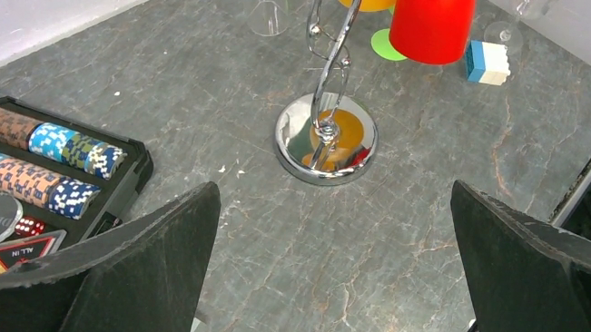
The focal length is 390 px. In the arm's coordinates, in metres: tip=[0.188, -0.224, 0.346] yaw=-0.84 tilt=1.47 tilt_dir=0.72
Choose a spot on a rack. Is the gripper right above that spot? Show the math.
Rack: pixel (327, 135)
Where the gripper would land: (313, 328)
Offset right in the image ≈ 0.009 m
Offset up in the image ≈ 0.231 m
Image right, in the arm's axes = (cos(yaw), sin(yaw)) = (cos(-0.84), sin(-0.84)) = (0.667, -0.745)
Image up, in the arm's axes = (-sin(yaw), cos(yaw)) = (0.745, 0.667)
Move = offset right × image right + offset up × image up = 0.009 × (0.667, -0.745) + 0.231 × (0.745, 0.667) = (0.178, 0.147) m
Target = tip + move = (0.188, -0.224) + (0.178, 0.147) = (0.366, -0.077) m
Length of the move = √(0.178² + 0.147²) = 0.231 m
Lined up (within 0.02 m)? 0.231 ≥ 0.02, so no
